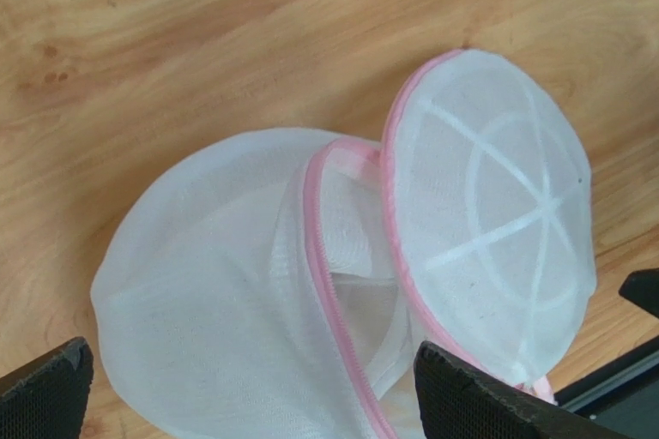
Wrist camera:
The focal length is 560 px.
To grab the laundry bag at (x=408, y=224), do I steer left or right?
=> Right, that's it.
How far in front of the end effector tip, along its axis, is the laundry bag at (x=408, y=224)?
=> About 78 millimetres, forward only.
